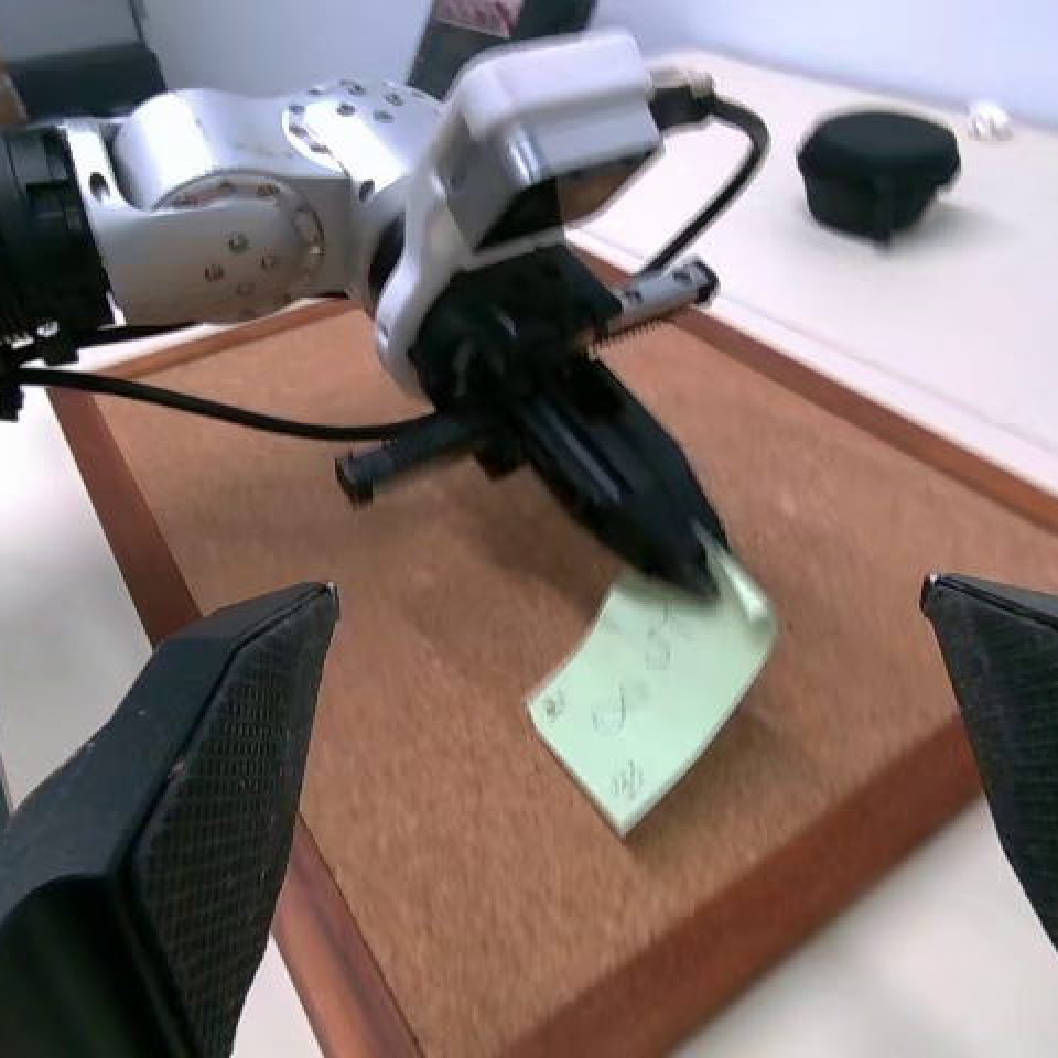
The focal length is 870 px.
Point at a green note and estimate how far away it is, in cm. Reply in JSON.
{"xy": [631, 710], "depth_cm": 23.4}
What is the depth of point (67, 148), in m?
0.239
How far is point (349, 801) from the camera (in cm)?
23.0
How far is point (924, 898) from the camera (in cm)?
21.1
